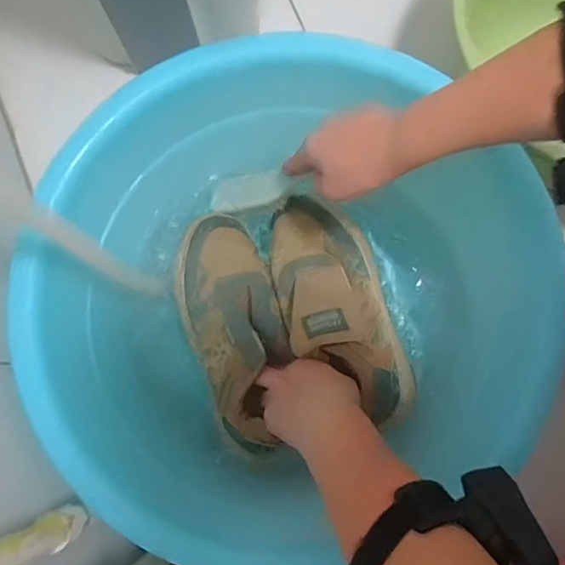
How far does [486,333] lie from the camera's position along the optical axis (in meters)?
0.48

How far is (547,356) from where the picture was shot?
1.451ft

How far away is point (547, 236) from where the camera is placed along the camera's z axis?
1.458 feet

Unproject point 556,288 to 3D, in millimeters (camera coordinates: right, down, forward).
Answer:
(259, 6, 445)

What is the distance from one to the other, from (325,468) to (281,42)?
0.36 m

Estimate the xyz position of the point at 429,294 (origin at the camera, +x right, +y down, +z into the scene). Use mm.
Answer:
(158, 14, 512)

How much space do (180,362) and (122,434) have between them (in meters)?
0.10

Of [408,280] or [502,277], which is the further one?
[408,280]

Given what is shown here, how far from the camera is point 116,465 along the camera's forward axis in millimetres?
405

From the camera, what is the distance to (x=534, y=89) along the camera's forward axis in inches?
11.41

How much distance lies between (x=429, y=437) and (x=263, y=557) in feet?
0.62

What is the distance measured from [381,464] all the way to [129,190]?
0.36 meters

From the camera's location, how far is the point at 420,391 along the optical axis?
48.6 centimetres

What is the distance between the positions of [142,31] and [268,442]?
17.92 inches

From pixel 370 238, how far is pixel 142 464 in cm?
32.8

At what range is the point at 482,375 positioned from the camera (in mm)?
467

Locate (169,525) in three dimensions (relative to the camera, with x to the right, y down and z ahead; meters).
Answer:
(-0.087, 0.191, 0.379)

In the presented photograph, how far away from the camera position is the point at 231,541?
15.14 inches

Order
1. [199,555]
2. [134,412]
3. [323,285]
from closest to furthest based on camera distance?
[199,555], [134,412], [323,285]

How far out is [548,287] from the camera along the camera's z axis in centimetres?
44.9

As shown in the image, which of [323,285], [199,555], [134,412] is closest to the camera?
[199,555]

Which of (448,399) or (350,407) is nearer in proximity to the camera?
(350,407)

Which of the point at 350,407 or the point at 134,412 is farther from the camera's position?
the point at 134,412
